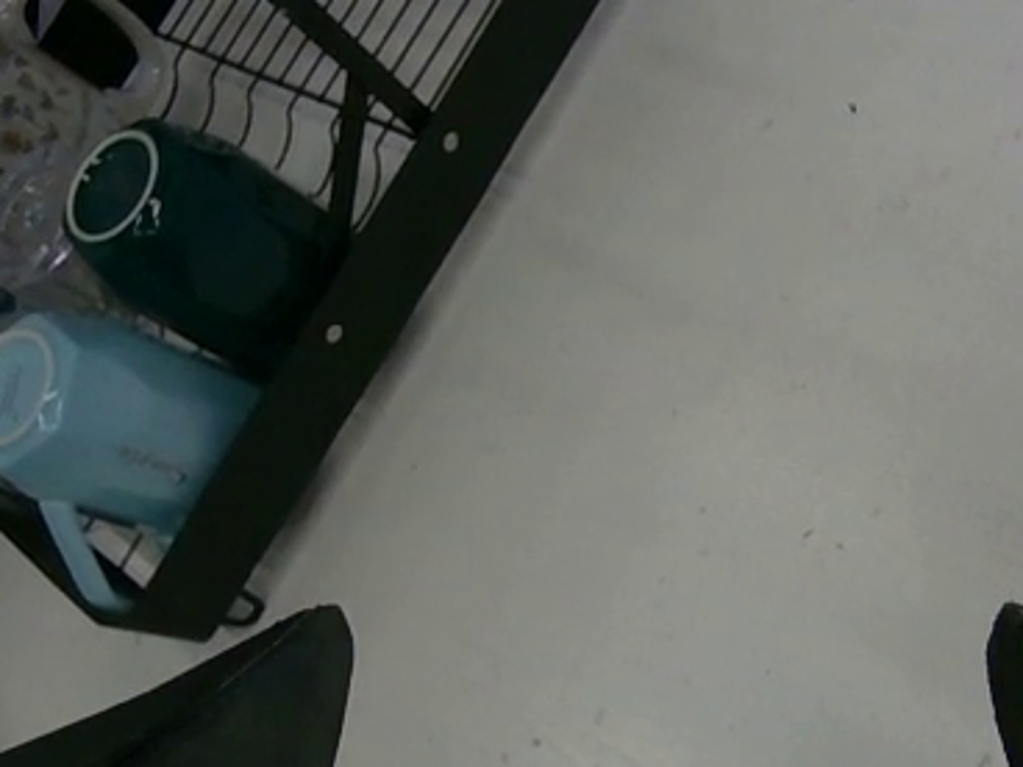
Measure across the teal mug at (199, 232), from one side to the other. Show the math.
Physical size: about 7.3 cm
Edge pixels: (150, 319), (244, 155)
Apparent size = sqrt((244 - 150)^2 + (319 - 155)^2) = 189 px
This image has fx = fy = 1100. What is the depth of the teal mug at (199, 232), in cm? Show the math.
Distance = focal length * physical size / apparent size = 1100 * 7.3 / 189 = 42.5 cm
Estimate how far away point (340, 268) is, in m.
0.447
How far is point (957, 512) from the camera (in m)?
0.384
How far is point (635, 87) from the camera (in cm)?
49.5
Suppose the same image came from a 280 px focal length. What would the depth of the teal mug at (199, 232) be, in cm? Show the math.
Distance = focal length * physical size / apparent size = 280 * 7.3 / 189 = 10.8 cm
